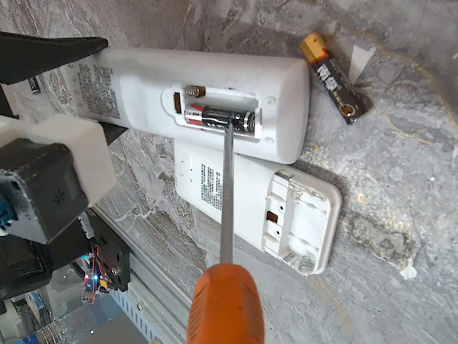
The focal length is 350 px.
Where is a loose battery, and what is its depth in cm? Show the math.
Location: (335, 85)
Endpoints: (307, 37), (357, 119)
Apparent size = √((357 − 307)² + (119 − 37)²) = 96 px
Physical size ≈ 4.3 cm
Depth = focal length × physical size ÷ apparent size = 350 × 4.3 ÷ 96 = 15.7 cm
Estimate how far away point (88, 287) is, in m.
0.497
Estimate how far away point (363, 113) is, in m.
0.159
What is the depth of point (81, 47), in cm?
21.3
